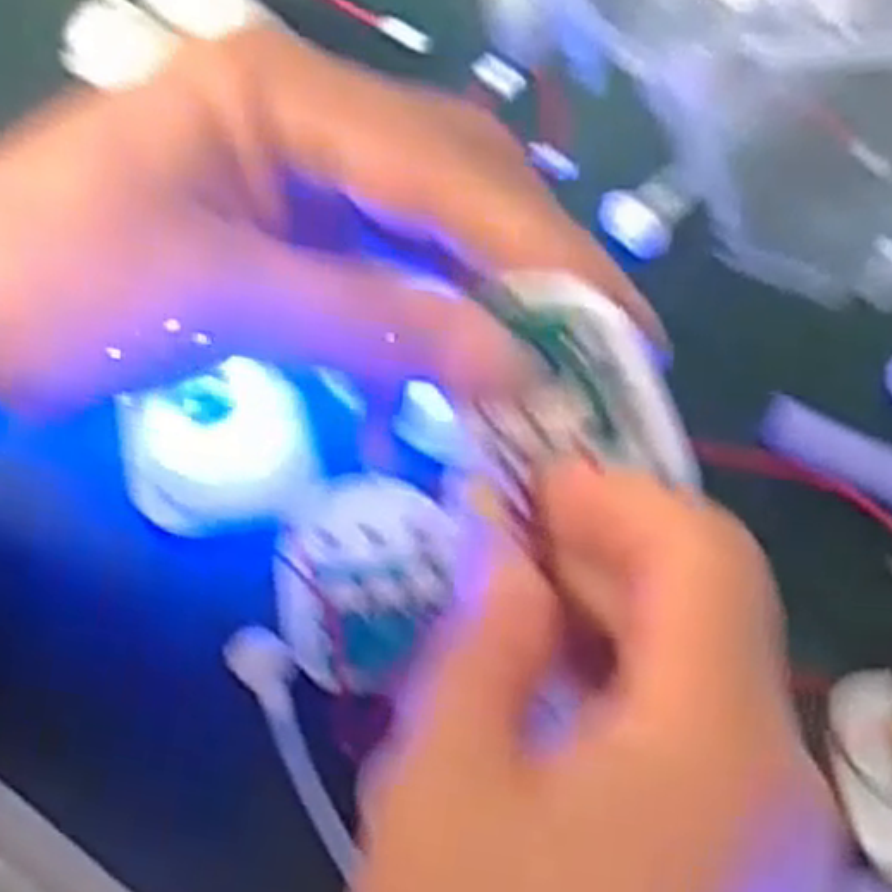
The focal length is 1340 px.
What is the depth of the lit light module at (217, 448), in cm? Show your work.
Edge pixels: (122, 470), (310, 426)
True size ≈ 5.2 cm
Apparent size = √((310 − 122)² + (470 − 426)²) = 193 px
Depth = focal length × true size / apparent size = 1340 × 5.2 / 193 = 36.1 cm
